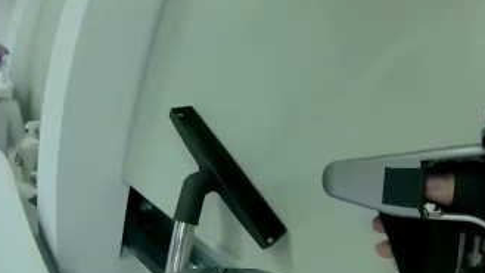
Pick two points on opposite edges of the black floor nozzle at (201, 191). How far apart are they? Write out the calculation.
Real span ≈ 11.0 cm
Endpoints: (175, 212), (236, 166)
Span in pixels = √((236 − 175)² + (212 − 166)²) = 76 px
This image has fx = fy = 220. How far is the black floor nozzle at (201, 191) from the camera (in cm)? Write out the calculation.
Depth = focal length × real span ÷ span in pixels = 220 × 11.0 ÷ 76 = 31.8 cm
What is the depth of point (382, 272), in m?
0.220
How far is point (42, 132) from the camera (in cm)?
48.5
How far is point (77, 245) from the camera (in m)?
0.502
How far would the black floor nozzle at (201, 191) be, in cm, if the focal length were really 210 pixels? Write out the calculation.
Depth = focal length × real span ÷ span in pixels = 210 × 11.0 ÷ 76 = 30.4 cm
